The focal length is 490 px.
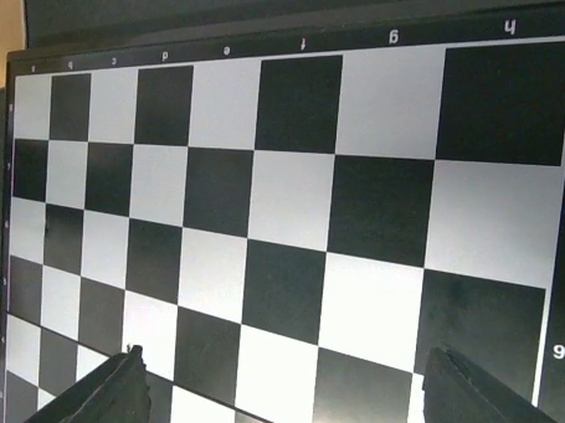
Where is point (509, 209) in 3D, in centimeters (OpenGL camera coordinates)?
(6.0, 0.1, -13.0)

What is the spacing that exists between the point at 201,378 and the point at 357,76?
0.125 metres

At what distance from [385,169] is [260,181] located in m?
0.046

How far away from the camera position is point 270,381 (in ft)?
0.561

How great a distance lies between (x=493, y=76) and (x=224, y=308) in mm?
118

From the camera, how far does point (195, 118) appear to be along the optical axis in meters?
0.186

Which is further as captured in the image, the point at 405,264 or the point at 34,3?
the point at 34,3

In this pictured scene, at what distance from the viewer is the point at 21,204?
252mm

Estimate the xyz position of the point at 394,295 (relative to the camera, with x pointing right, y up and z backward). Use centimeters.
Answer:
(3.3, -2.5, -14.7)

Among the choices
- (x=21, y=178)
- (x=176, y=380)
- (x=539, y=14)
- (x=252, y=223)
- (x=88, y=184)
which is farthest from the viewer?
(x=21, y=178)

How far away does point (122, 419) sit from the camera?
0.260 feet

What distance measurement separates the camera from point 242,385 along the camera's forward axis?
177 mm

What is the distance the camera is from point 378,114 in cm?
14.8

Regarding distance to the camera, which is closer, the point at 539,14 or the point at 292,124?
the point at 539,14

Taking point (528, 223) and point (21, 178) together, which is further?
point (21, 178)

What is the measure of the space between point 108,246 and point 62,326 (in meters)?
0.054

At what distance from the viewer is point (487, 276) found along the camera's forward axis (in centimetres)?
13.3

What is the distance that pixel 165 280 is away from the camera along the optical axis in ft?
0.645

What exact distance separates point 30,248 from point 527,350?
0.754 ft

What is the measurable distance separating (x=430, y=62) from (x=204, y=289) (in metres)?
0.112

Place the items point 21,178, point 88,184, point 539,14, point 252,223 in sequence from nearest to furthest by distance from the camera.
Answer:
point 539,14 < point 252,223 < point 88,184 < point 21,178

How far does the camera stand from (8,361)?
263mm

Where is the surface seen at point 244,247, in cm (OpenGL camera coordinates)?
(-1.4, -1.3, -17.5)
